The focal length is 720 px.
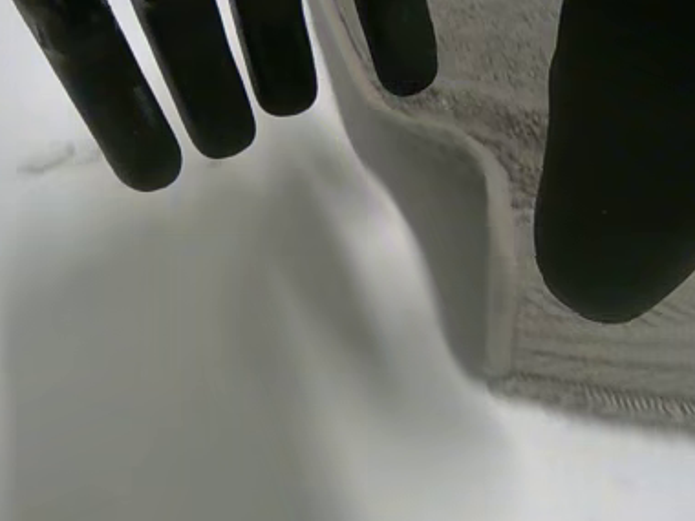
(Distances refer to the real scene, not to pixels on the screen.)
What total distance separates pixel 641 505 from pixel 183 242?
135 mm

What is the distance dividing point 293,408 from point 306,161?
77mm

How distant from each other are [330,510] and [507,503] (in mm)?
40

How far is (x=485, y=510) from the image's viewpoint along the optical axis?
16.1cm

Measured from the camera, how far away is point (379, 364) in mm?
182

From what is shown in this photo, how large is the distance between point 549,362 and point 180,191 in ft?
0.38

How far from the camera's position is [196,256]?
203 mm

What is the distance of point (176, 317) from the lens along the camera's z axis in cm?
19.4

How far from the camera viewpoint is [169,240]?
20.6 centimetres

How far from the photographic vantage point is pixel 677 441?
0.543 ft

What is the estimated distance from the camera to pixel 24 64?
26.8cm

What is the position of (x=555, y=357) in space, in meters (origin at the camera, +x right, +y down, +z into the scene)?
(0.052, 0.024, 0.178)

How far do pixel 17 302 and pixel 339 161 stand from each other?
99 millimetres

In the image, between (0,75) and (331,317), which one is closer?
(331,317)

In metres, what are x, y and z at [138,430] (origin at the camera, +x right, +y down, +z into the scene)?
(-0.052, 0.042, 0.180)

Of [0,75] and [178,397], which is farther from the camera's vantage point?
[0,75]

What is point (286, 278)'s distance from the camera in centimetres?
19.7

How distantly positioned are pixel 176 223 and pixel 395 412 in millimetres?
84

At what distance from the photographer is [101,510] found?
0.563 ft

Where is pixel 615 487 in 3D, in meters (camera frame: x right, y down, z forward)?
(0.060, 0.051, 0.161)
